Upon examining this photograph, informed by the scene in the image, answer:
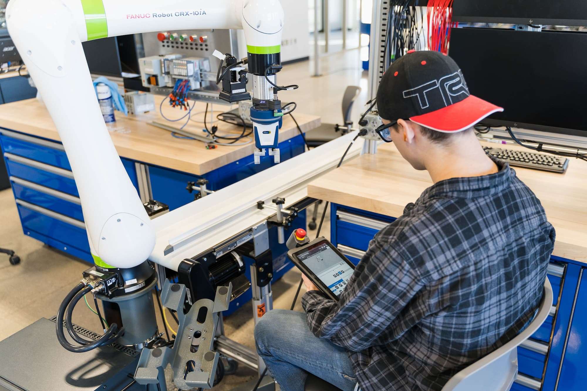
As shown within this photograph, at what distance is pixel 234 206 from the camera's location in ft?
5.52

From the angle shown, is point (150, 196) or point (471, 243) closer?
point (471, 243)

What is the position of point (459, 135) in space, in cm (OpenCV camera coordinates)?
(36, -13, 103)

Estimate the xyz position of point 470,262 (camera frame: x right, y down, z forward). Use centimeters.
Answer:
(36, 14, 97)

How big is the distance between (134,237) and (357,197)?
0.75 meters

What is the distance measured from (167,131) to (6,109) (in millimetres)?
1228

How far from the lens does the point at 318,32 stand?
8922 mm

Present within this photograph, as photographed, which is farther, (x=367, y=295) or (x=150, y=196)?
(x=150, y=196)

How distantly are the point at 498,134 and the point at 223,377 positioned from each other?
153 centimetres

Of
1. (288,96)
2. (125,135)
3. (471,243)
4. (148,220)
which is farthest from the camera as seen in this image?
(288,96)

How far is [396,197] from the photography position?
1612mm

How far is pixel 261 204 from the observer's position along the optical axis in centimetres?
169

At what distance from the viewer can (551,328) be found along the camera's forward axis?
1.49 meters

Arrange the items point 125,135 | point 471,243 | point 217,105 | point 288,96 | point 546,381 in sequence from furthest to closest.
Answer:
1. point 288,96
2. point 217,105
3. point 125,135
4. point 546,381
5. point 471,243

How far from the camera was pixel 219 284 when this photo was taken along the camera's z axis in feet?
4.90

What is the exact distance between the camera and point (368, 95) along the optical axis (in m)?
2.02

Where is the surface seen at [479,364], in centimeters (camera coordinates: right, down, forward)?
(36, 32, 91)

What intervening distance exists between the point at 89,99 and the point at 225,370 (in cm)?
139

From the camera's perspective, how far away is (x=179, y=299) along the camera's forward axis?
1.29 meters

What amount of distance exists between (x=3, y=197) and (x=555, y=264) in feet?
12.9

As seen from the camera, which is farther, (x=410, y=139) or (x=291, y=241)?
(x=291, y=241)

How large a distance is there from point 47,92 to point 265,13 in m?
0.58

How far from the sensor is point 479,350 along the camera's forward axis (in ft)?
3.44
